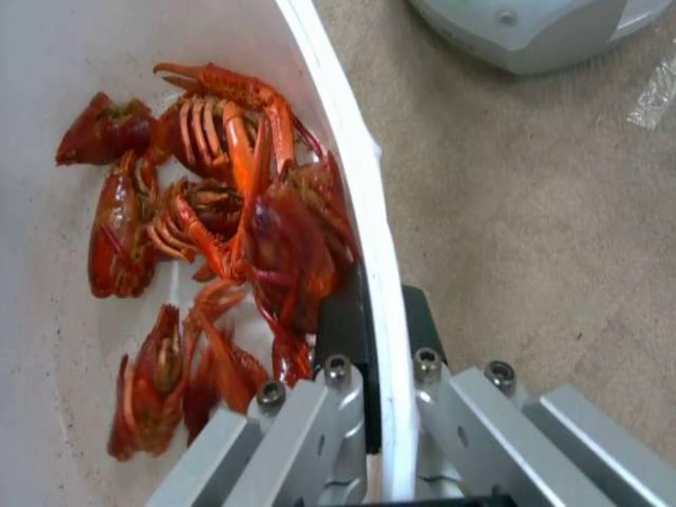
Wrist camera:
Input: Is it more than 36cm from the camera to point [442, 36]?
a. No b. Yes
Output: b.
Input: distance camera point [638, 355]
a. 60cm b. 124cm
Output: a.
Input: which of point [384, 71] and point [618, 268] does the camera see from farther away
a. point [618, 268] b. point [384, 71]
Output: b.
